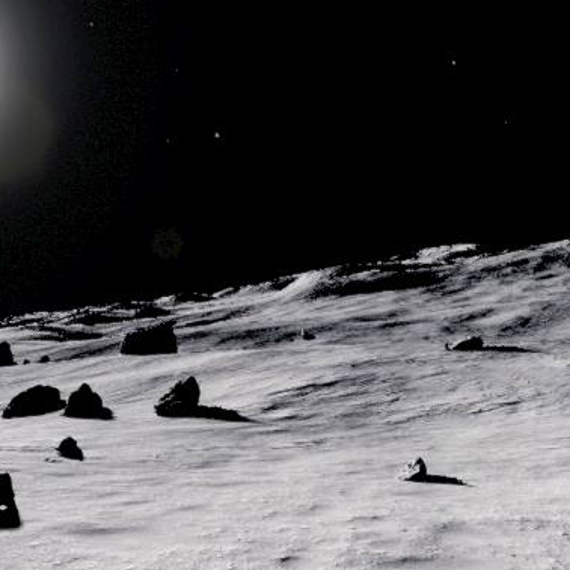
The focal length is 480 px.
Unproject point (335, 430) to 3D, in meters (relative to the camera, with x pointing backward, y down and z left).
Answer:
(-19.83, 6.10, -1.95)

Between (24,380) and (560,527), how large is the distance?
81025 millimetres

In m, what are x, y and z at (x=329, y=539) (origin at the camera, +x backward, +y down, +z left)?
(-6.45, 3.44, -0.56)

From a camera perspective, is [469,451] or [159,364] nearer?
[469,451]

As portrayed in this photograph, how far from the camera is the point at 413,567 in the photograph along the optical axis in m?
5.42

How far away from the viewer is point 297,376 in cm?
3858

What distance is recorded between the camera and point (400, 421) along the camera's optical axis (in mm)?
21165

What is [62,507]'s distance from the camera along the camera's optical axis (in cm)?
793

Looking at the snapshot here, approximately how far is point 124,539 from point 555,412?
19.6 m

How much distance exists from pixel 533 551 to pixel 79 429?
2144 cm

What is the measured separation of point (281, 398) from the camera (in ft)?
98.2

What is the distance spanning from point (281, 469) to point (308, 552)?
735 cm

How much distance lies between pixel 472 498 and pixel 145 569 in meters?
6.43

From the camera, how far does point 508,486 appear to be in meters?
10.4

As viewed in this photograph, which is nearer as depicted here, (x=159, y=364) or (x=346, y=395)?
(x=346, y=395)

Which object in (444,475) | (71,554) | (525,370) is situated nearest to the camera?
(71,554)

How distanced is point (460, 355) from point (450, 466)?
31.7 m

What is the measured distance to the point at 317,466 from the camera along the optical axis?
1328 cm

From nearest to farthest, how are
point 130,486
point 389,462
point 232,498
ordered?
point 232,498 < point 130,486 < point 389,462

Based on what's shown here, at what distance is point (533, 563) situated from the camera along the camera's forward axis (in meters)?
5.69

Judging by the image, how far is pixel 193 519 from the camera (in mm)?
7323

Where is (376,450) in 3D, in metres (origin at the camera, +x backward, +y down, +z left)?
(-15.70, 5.42, -2.83)

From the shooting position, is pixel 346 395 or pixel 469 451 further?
pixel 346 395
